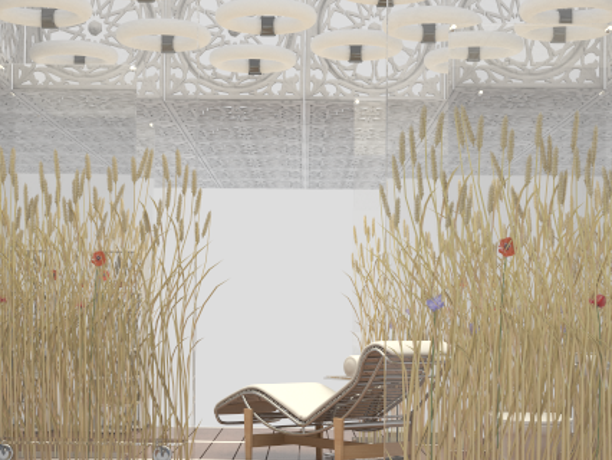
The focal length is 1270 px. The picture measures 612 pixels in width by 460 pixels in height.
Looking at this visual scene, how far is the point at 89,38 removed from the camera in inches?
234

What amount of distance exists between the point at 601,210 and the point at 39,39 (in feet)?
9.12

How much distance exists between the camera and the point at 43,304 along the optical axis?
19.2 ft

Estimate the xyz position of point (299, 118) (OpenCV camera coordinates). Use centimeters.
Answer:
(-6, -104, 1195)

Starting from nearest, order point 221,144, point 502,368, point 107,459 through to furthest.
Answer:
point 502,368 → point 107,459 → point 221,144

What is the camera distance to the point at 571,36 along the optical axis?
15.4 feet

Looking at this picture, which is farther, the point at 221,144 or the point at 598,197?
the point at 221,144

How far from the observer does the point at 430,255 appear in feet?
15.2

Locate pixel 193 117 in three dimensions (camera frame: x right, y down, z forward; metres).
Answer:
(-0.52, -0.52, 5.92)

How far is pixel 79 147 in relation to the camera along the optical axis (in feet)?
19.4

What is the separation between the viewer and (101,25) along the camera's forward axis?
5.95 metres

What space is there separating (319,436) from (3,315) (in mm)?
3386

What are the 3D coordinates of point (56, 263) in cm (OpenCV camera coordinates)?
(-115, 16, 587)

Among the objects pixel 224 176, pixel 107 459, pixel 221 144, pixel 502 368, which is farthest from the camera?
pixel 224 176

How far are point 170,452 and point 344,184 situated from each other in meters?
12.2

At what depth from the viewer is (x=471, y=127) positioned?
4.66 meters

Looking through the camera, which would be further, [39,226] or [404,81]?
[39,226]

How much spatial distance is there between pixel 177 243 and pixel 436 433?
181 centimetres

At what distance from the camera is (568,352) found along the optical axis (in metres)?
4.61

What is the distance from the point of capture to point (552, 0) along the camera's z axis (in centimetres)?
469

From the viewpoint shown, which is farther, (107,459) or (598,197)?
(107,459)

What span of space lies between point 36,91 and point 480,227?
2378 mm

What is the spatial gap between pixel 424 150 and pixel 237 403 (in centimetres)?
442
